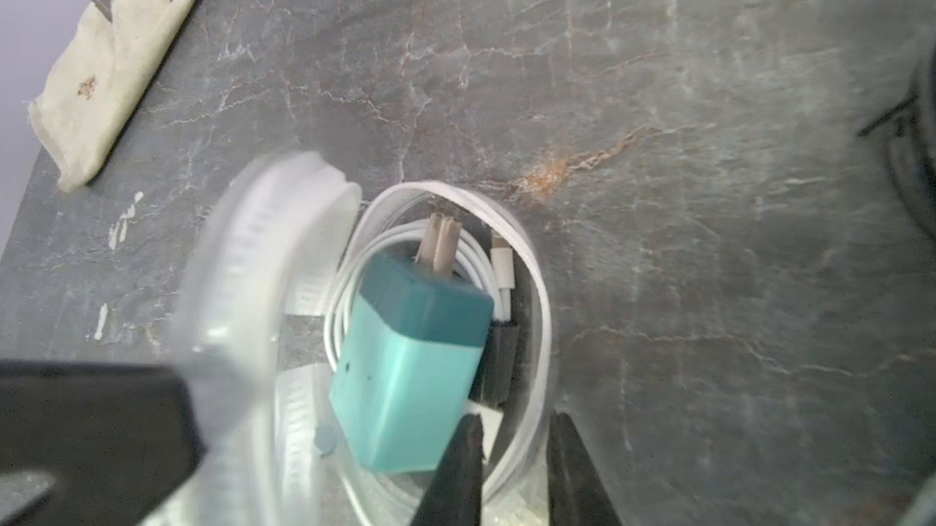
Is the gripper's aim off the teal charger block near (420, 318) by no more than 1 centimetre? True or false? False.
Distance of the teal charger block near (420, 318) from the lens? 10.8 centimetres.
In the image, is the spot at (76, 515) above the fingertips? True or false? False.
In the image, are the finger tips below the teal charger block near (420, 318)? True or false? True.
